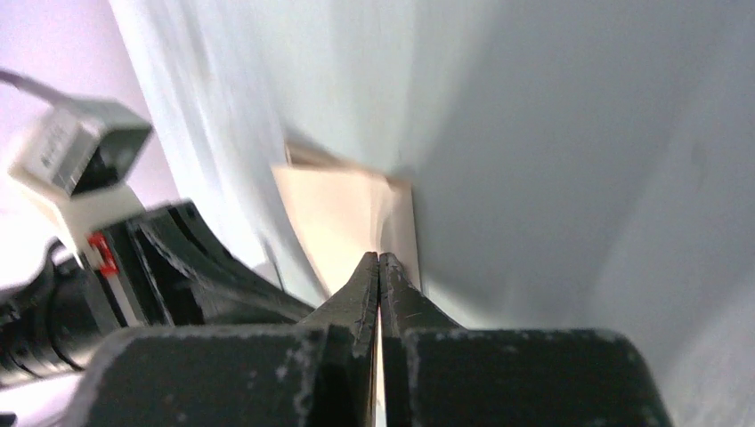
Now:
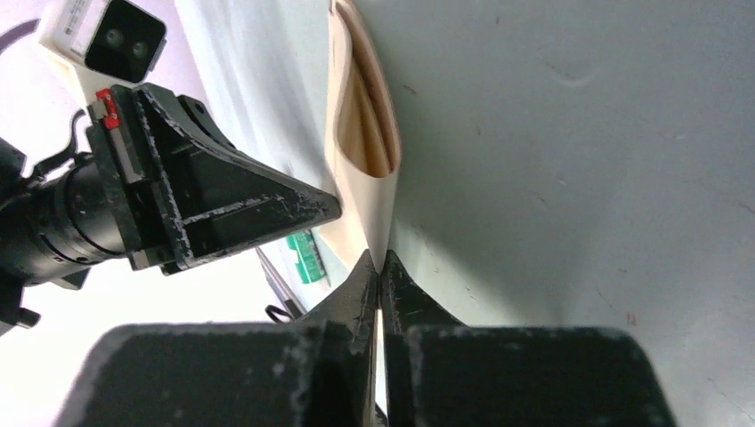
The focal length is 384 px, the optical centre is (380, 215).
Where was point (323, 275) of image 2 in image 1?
hidden
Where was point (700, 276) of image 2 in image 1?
out of view
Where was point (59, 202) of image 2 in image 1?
[31, 334]
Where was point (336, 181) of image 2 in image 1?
hidden
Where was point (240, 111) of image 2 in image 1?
[197, 137]
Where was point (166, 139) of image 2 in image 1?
[165, 276]
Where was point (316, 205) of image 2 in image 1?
hidden
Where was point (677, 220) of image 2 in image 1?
out of view
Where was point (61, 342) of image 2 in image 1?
out of view
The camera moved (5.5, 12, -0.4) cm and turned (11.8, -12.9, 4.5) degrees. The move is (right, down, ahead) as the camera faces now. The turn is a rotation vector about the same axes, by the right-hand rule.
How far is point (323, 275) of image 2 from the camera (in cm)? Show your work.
Match in image 1: hidden, so can't triangulate
Estimated depth ≈ 29.6 cm
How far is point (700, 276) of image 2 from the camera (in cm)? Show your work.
Match in image 1: out of view, so can't triangulate
Estimated depth ≈ 6.4 cm
